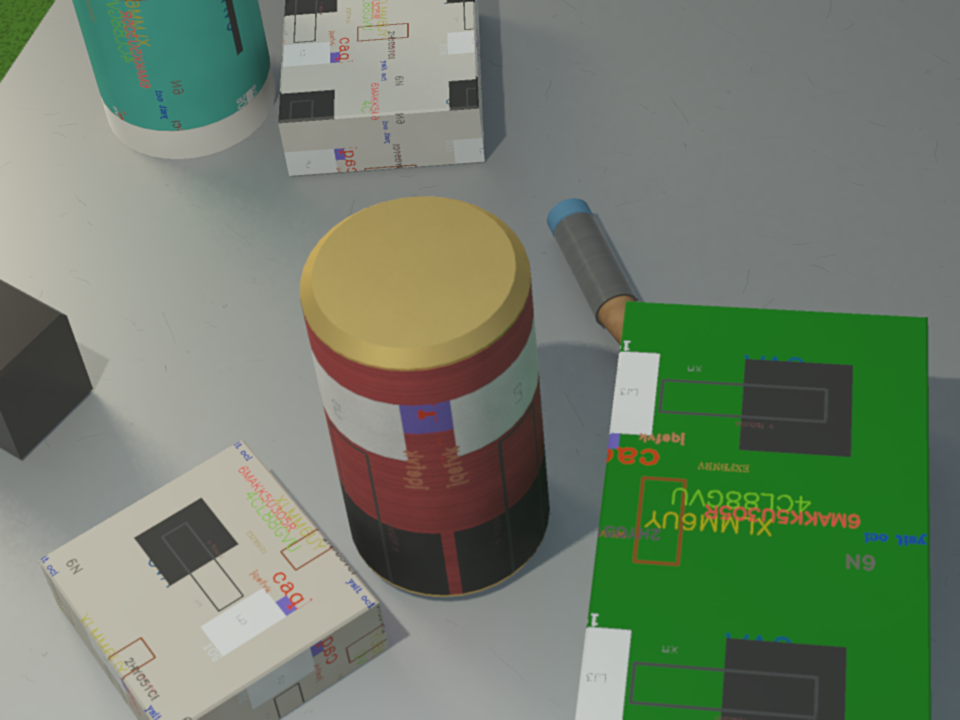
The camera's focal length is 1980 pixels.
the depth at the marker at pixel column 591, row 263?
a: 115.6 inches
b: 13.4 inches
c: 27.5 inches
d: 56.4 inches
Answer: c
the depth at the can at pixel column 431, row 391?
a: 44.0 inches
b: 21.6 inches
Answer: b
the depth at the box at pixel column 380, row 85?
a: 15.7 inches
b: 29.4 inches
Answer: b
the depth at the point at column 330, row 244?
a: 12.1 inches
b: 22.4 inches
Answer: b
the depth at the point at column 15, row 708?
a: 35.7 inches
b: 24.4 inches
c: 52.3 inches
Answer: b
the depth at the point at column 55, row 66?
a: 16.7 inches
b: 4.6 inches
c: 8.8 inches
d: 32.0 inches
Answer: d
